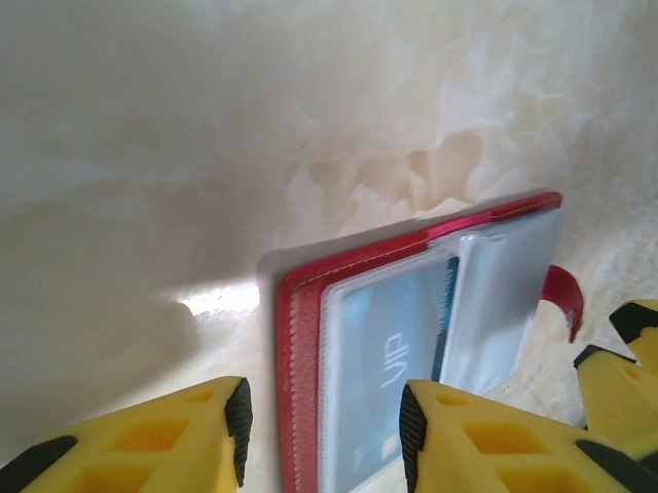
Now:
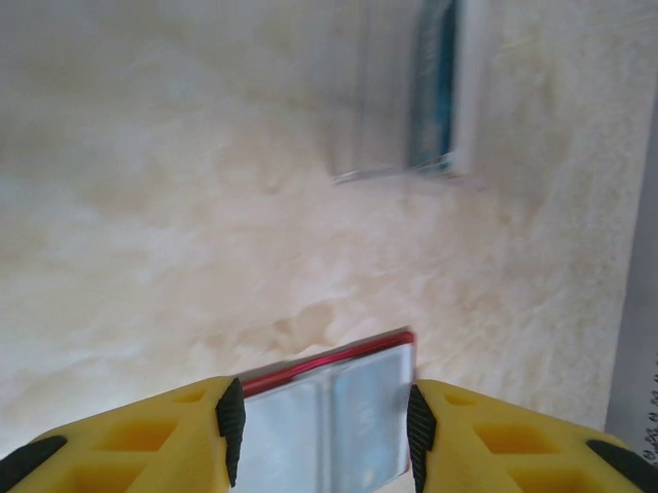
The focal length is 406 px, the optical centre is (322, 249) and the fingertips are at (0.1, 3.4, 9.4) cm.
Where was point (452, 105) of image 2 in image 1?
out of view
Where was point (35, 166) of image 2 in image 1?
out of view
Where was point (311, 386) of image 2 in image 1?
[443, 259]
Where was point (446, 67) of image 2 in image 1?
out of view
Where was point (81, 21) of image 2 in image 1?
out of view
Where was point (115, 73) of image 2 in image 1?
out of view
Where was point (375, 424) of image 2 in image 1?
[502, 315]
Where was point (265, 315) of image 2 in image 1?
[400, 139]
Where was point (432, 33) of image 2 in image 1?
out of view
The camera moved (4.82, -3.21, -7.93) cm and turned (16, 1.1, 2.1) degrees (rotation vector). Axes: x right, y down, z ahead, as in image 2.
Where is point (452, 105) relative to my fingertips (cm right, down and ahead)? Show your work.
Same point in image 1: out of view, so can't triangulate
Depth ≈ 17.4 cm
Right of the camera = (x - centre x) × depth / focal length = (452 - 322) × 17.4 / 406 = 5.6 cm
Down from the camera = (y - centre y) × depth / focal length = (105 - 249) × 17.4 / 406 = -6.2 cm
Offset = (right, down, depth) - fingertips = (5.6, -6.2, 17.4) - (0.1, 3.4, 9.4) = (5.5, -9.6, 8.0) cm
Would the fingertips close on that exact spot? no
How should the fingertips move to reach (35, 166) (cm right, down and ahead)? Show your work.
Same point in image 1: out of view, so can't triangulate
Depth ≈ 13.8 cm
Right of the camera ≈ -9.9 cm
Down from the camera ≈ -2.9 cm
Offset = (right, down, depth) - fingertips = (-9.9, -2.9, 13.8) - (0.1, 3.4, 9.4) = (-10.0, -6.3, 4.4) cm
Would the fingertips close on that exact spot? no
